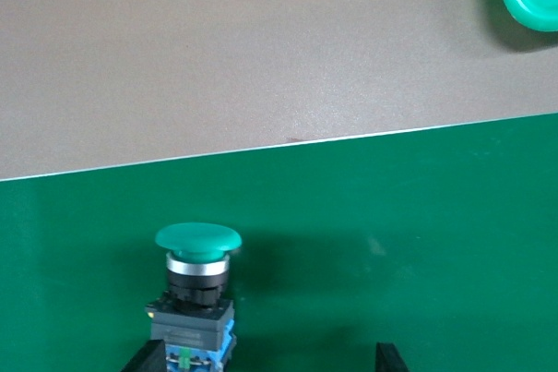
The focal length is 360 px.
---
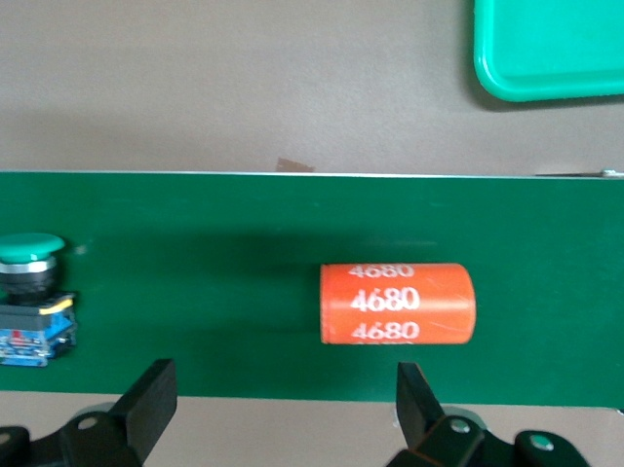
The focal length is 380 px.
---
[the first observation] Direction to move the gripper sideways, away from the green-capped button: right.
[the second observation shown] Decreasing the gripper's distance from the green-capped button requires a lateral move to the left.
